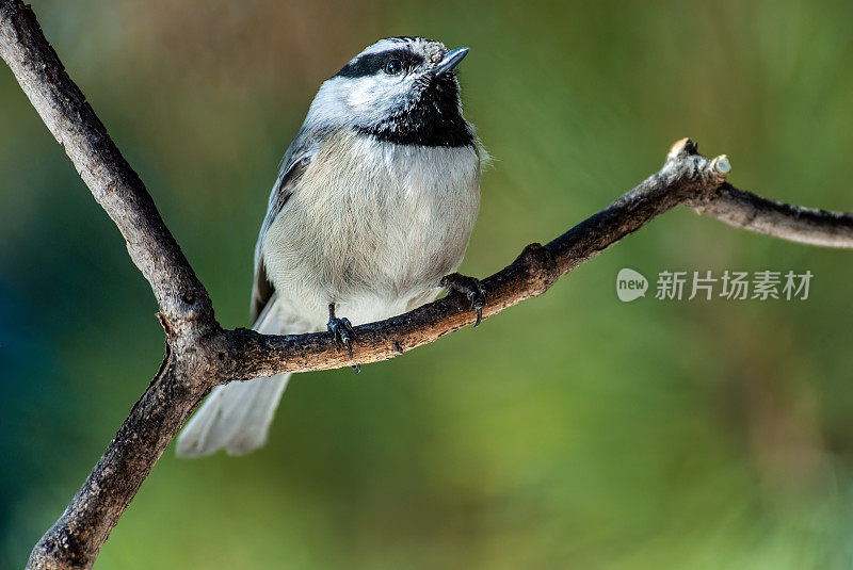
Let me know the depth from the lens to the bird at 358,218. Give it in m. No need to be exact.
Around 0.25 metres.
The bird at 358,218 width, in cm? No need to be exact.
I'd say 5 centimetres.
